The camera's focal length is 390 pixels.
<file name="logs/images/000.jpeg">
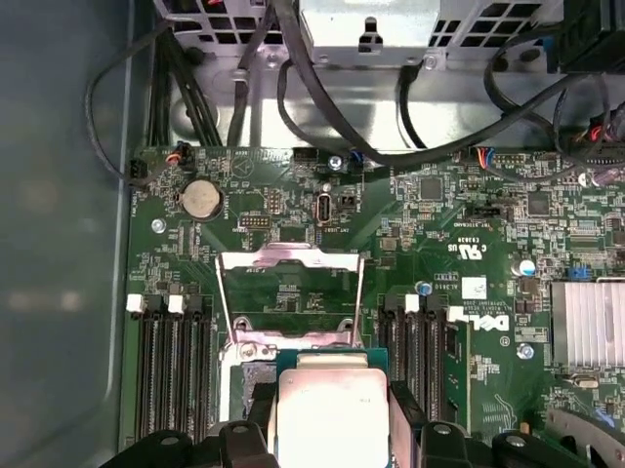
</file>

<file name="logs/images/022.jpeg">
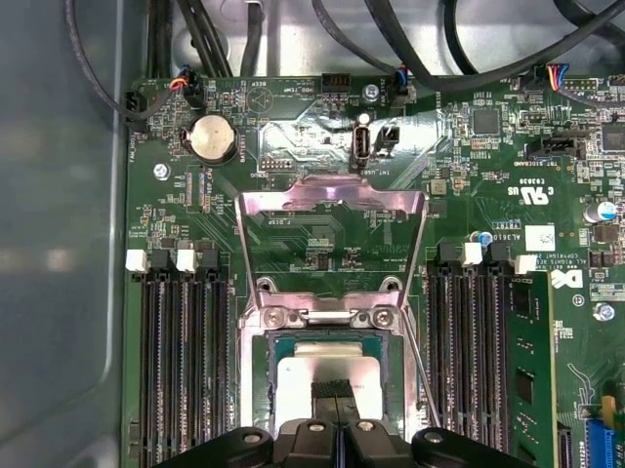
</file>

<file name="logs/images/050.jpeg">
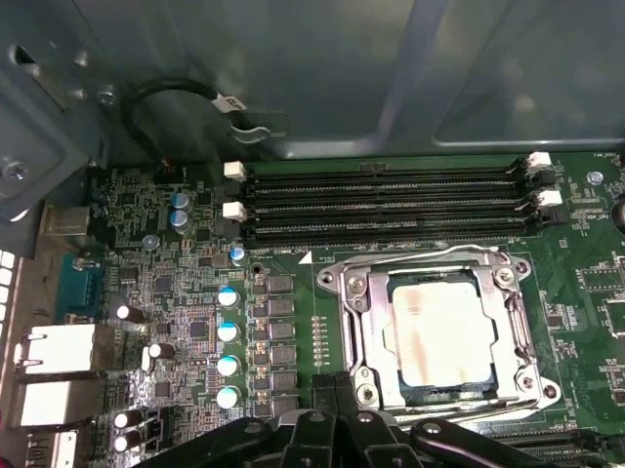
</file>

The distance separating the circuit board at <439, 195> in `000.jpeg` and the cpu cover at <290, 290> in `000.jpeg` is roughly 9 centimetres.
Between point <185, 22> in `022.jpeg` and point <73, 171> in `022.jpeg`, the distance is 10 centimetres.
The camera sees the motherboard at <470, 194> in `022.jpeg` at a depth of 17 centimetres.
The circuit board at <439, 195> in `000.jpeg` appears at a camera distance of 21 centimetres.
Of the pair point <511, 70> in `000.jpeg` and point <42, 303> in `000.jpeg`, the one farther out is point <511, 70> in `000.jpeg`.
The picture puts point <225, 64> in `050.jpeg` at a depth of 14 centimetres.
